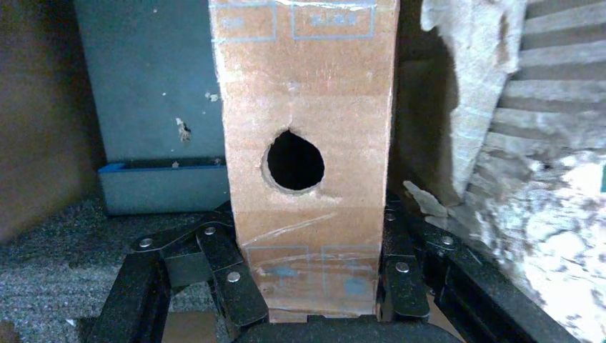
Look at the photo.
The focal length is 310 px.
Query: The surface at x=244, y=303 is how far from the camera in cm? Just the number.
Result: 7.9
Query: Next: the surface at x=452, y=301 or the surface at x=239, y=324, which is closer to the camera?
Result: surface at x=239, y=324
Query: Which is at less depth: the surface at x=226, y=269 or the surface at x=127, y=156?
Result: surface at x=226, y=269
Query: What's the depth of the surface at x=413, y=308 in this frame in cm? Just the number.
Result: 7.9
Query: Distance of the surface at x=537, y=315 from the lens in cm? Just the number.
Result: 7.7
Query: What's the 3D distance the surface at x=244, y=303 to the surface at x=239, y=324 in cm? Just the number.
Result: 0.7
